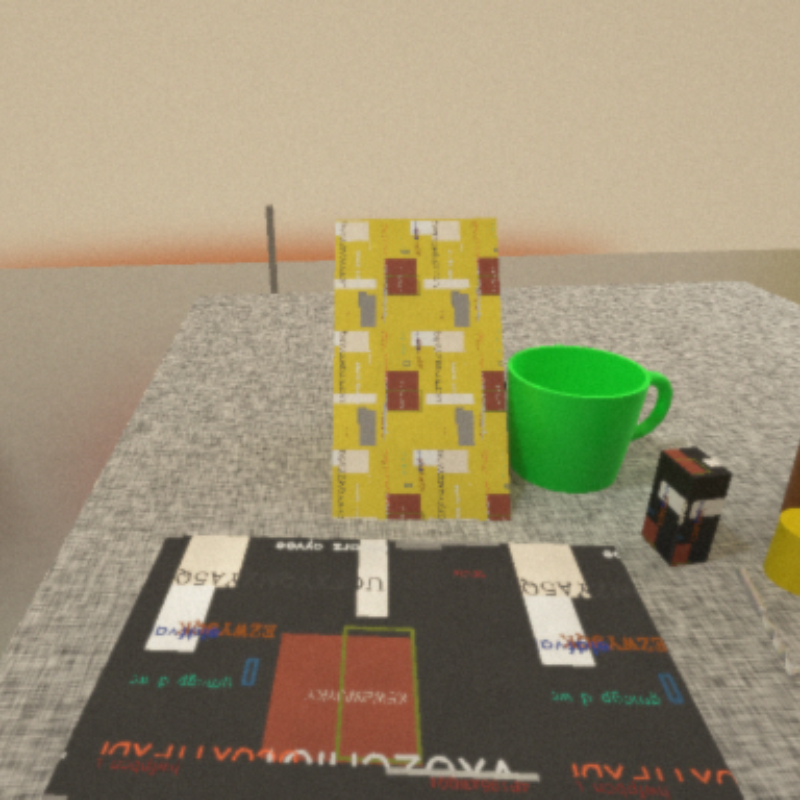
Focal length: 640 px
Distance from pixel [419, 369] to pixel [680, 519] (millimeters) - 178 mm
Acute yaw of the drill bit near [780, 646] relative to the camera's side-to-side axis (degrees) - 83 degrees
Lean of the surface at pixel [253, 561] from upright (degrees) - 90 degrees
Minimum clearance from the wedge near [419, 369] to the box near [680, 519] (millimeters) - 77 mm
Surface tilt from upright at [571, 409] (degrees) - 4 degrees
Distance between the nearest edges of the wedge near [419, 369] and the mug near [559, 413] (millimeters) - 5 mm
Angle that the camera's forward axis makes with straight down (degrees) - 64 degrees
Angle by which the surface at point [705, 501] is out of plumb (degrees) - 0 degrees
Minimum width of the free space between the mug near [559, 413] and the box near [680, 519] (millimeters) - 42 mm
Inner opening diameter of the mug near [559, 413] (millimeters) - 86 mm
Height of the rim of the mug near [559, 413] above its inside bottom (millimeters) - 68 mm
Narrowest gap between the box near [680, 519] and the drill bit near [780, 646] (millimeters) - 14 mm
